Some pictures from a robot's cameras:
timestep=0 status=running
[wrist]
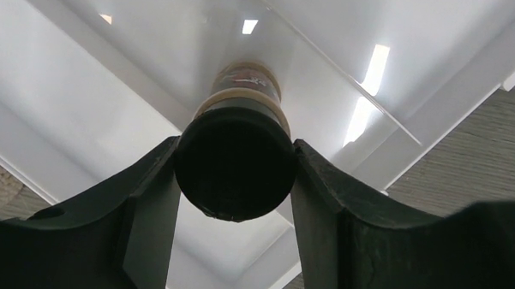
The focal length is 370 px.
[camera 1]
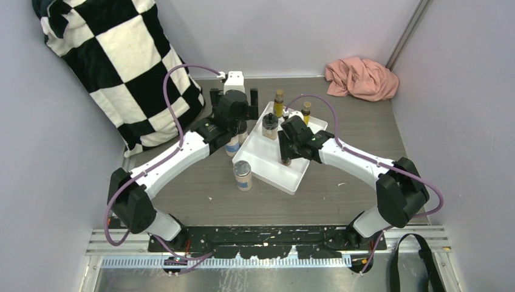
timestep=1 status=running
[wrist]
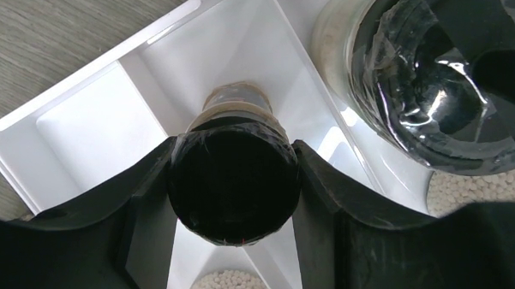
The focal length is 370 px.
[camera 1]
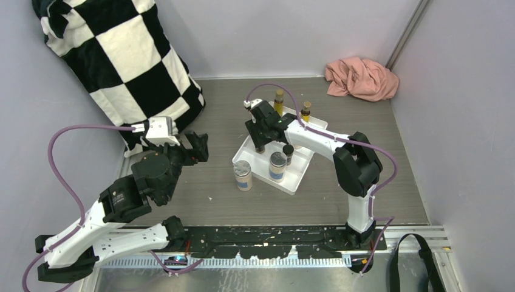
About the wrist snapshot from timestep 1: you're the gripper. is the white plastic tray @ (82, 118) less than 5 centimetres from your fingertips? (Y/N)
N.

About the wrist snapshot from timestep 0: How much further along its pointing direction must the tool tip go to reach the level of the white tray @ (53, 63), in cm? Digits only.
8.4

